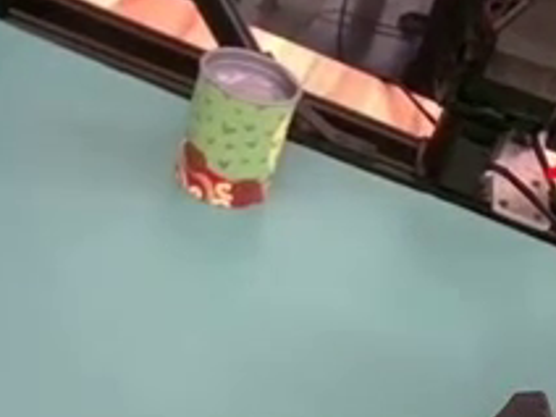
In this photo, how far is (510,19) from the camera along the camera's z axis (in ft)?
1.891

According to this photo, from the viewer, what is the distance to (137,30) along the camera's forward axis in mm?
730

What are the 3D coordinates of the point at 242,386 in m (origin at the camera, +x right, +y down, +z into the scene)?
(-0.018, 0.096, 0.474)

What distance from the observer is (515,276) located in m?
0.627

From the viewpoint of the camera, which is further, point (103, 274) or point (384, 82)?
point (384, 82)

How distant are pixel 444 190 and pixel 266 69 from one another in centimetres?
17.2

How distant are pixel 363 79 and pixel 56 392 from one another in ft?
1.497

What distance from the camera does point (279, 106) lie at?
0.567m

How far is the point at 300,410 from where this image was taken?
1.544ft

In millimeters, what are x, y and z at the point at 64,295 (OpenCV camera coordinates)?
(-110, 48, 499)

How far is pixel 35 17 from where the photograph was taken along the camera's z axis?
71.8 cm

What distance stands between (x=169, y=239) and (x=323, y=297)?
0.100m

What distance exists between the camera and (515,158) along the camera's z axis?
27.74 inches

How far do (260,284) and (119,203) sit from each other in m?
0.102

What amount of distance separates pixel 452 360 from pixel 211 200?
0.631 feet

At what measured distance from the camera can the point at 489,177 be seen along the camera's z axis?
2.215 feet

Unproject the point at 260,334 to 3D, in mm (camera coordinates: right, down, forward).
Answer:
(-8, 73, 512)

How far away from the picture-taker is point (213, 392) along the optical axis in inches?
18.41

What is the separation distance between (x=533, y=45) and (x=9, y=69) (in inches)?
14.20
